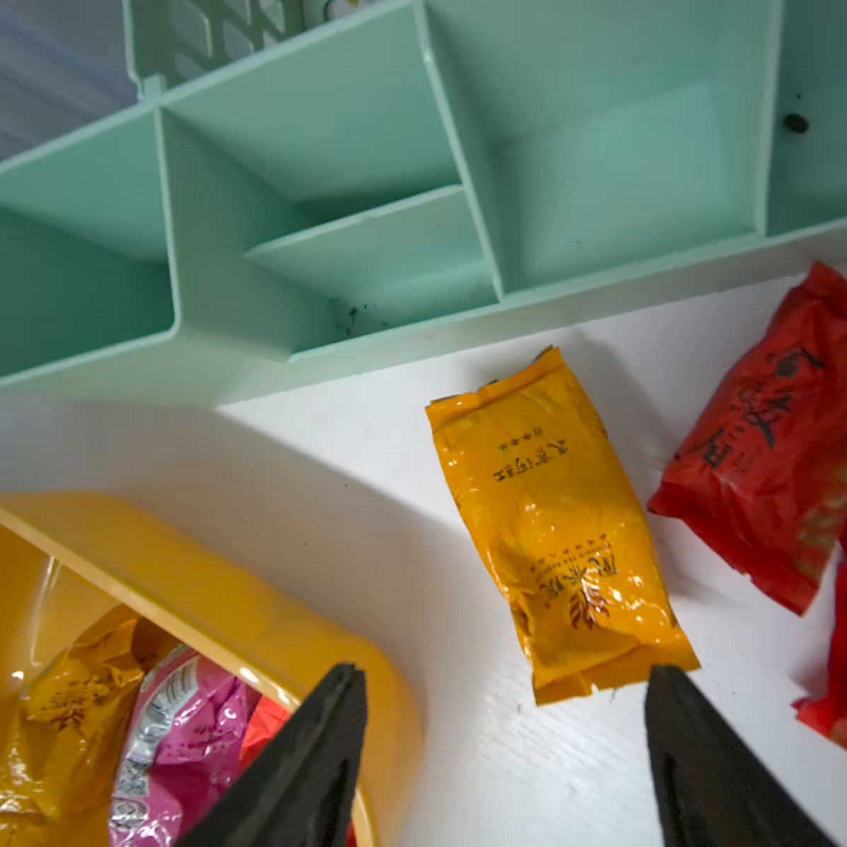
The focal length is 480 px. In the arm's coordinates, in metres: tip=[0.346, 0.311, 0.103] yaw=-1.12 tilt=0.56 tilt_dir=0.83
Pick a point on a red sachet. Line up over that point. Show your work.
Red sachet: pixel (762, 478)
Going straight down, the gripper lands at: (535, 601)
Offset right in the picture ~ 0.069 m
Offset up in the picture ~ 0.038 m
Picture right, in the arm's axes = (cos(yaw), sin(yaw)) = (cos(-1.12), sin(-1.12)) = (0.436, -0.900)
Picture up, in the arm's axes = (-sin(yaw), cos(yaw)) = (0.900, 0.436)
Move = offset right * picture right + offset up * picture up = 0.069 * (0.436, -0.900) + 0.038 * (0.900, 0.436) = (0.064, -0.046) m
Goal = tip + move = (0.346, 0.311) + (0.064, -0.046) = (0.410, 0.265) m
Length of the move = sqrt(0.064**2 + (-0.046)**2) = 0.079 m
Already lined up (within 0.02 m)? 0.079 >= 0.02, so no
